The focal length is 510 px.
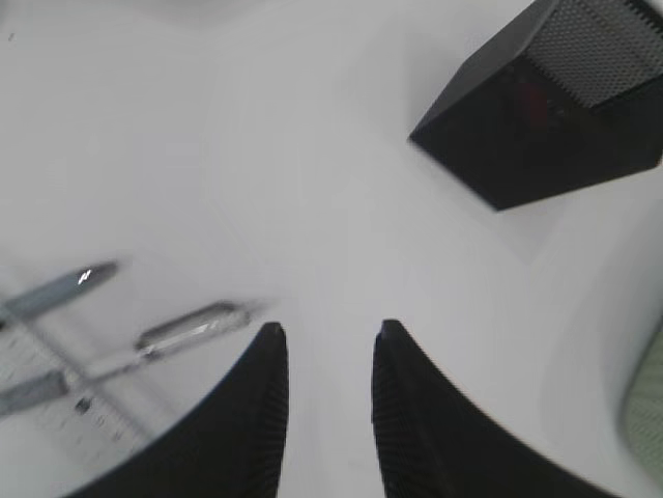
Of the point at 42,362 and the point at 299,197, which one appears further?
the point at 299,197

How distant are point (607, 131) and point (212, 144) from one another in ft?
0.59

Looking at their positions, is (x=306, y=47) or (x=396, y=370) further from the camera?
(x=306, y=47)

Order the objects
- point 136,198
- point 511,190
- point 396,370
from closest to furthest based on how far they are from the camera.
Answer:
point 396,370 < point 136,198 < point 511,190

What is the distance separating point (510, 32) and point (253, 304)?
180 mm

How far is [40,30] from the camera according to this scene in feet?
0.82

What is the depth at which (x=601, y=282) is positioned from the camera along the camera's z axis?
0.32 metres

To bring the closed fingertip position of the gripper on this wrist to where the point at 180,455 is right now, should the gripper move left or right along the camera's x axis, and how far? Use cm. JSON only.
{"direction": "left", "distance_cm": 1.9}

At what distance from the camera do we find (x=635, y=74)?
0.24 m

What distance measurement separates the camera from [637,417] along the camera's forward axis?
0.29 metres

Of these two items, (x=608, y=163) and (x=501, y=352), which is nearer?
(x=608, y=163)

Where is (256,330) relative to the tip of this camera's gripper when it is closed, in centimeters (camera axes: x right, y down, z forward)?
(-3.7, 2.5, 13.3)

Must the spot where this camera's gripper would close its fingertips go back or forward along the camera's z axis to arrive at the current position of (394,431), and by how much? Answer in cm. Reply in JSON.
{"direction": "back", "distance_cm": 2.5}

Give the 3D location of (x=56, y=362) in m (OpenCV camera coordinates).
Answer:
(-0.123, 0.059, 0.227)

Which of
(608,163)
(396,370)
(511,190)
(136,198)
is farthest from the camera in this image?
(511,190)

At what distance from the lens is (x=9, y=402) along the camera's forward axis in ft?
0.70

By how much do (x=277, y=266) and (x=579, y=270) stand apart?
18.7cm

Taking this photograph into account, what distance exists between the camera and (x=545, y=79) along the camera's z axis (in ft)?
0.65

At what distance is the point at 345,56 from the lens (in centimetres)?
29.3

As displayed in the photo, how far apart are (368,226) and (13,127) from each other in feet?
0.59

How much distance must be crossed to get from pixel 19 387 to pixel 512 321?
9.86 inches

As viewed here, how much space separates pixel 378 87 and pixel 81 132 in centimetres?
15.9

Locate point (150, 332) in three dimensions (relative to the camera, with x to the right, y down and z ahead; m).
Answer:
(-0.086, 0.048, 0.239)

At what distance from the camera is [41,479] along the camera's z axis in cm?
22.1

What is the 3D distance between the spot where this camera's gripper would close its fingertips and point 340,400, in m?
0.15

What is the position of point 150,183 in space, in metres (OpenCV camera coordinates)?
(-0.090, -0.023, 0.251)

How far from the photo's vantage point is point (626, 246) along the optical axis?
32.6 cm
